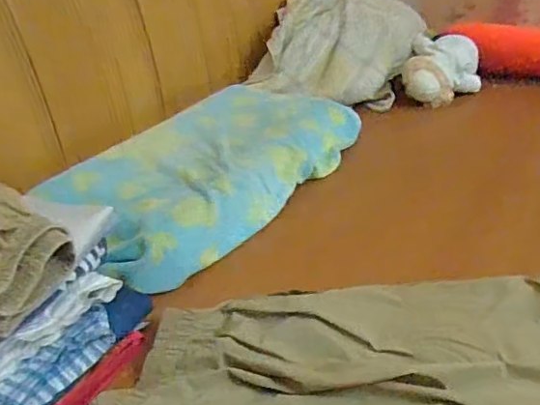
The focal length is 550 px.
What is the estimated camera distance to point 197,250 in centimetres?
74.4

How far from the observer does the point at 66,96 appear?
94.1 cm

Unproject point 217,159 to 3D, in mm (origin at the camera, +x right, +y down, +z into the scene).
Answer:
(-84, -68, 893)

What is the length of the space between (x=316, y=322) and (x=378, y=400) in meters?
0.132

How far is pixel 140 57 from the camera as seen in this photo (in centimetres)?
107.9

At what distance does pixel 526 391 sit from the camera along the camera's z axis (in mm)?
504

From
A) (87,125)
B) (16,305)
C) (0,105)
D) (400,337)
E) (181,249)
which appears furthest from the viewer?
(87,125)

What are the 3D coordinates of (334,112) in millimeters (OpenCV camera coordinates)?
(127, -175, 1088)

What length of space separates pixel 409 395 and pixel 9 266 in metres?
0.392

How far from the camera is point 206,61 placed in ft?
4.129

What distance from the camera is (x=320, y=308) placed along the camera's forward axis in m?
0.626

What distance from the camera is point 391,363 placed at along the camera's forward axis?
54.5 centimetres

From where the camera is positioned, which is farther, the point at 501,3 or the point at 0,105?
the point at 501,3

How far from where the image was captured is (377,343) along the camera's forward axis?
58.7cm

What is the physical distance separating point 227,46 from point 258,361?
927 millimetres

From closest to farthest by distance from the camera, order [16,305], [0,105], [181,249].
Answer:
[16,305], [181,249], [0,105]

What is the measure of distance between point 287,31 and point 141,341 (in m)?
0.889

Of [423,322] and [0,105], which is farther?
[0,105]

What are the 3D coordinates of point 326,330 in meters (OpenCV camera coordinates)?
(0.063, 0.142, 0.603)

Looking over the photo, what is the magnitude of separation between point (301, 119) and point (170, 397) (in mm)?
636

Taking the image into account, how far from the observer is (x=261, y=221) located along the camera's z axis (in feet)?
2.771

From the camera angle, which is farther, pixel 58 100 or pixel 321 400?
pixel 58 100

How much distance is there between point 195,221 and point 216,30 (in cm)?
66.2
